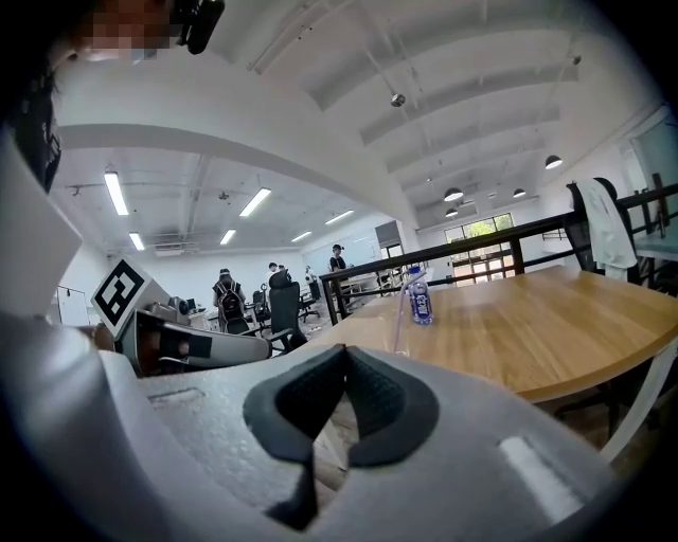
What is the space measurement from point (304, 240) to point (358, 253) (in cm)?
247.7

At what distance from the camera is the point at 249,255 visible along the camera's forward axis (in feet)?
20.286

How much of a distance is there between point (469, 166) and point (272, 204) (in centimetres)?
663.8

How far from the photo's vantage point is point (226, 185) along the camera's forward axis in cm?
316.7

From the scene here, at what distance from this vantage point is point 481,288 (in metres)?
0.668

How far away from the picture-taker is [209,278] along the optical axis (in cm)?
498.6

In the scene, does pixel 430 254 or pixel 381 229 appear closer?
pixel 430 254

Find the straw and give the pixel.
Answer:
(402,295)

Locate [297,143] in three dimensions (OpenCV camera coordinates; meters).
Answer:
(-0.504, -1.417, 1.538)

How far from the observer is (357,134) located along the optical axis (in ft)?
9.803

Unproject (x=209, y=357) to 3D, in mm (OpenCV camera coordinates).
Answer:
(-115, 79, 105)

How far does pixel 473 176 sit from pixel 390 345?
7226mm

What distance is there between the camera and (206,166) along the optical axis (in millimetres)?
2227

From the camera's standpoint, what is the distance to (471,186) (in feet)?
16.182

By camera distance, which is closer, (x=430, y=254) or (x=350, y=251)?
(x=430, y=254)

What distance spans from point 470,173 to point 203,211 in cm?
882.1

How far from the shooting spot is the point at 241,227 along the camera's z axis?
5.372 metres
